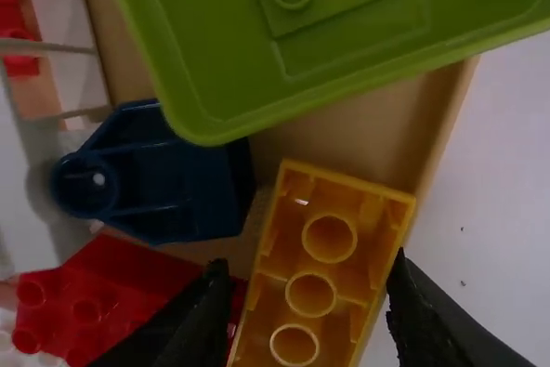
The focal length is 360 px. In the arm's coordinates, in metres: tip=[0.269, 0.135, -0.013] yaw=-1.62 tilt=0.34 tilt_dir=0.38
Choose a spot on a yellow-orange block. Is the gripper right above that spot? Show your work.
Yellow-orange block: pixel (310, 294)
Where the gripper would land: (307, 280)
Gap right in the picture ≈ 0.002 m
Gap up in the picture ≈ -0.002 m
Picture right, in the arm's axes = (cos(yaw), sin(yaw)) = (cos(-1.62), sin(-1.62)) = (-0.049, -0.999)
Picture up, in the arm's axes = (-sin(yaw), cos(yaw)) = (0.999, -0.049)
Move = gap right · picture right + gap up · picture up = 0.002 · (-0.049, -0.999) + (-0.002) · (0.999, -0.049) = (-0.002, -0.002) m
Goal = tip + move = (0.269, 0.135) + (-0.002, -0.002) = (0.267, 0.133) m
Length of the move = √((-0.002)² + (-0.002)²) = 0.003 m
Lined up (within 0.02 m)? 0.003 < 0.02, so yes
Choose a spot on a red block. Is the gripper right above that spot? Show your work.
Red block: pixel (103, 304)
Where the gripper would land: (307, 280)
Gap right in the picture ≈ -0.056 m
Gap up in the picture ≈ -0.008 m
Picture right, in the arm's axes = (cos(yaw), sin(yaw)) = (cos(-1.62), sin(-1.62)) = (-0.049, -0.999)
Picture up, in the arm's axes = (-sin(yaw), cos(yaw)) = (0.999, -0.049)
Move = gap right · picture right + gap up · picture up = -0.056 · (-0.049, -0.999) + (-0.008) · (0.999, -0.049) = (-0.005, 0.056) m
Goal = tip + move = (0.269, 0.135) + (-0.005, 0.056) = (0.264, 0.191) m
Length of the move = √((-0.005)² + 0.056²) = 0.056 m
Lined up (within 0.02 m)? 0.056 ≥ 0.02, so no
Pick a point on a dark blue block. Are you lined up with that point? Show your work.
Dark blue block: pixel (176, 177)
Where the gripper would land: (307, 280)
Gap right in the picture ≈ -0.027 m
Gap up in the picture ≈ 0.030 m
Picture right, in the arm's axes = (cos(yaw), sin(yaw)) = (cos(-1.62), sin(-1.62)) = (-0.049, -0.999)
Picture up, in the arm's axes = (-sin(yaw), cos(yaw)) = (0.999, -0.049)
Move = gap right · picture right + gap up · picture up = -0.027 · (-0.049, -0.999) + 0.030 · (0.999, -0.049) = (0.031, 0.026) m
Goal = tip + move = (0.269, 0.135) + (0.031, 0.026) = (0.300, 0.161) m
Length of the move = √(0.031² + 0.026²) = 0.040 m
Lined up (within 0.02 m)? 0.040 ≥ 0.02, so no
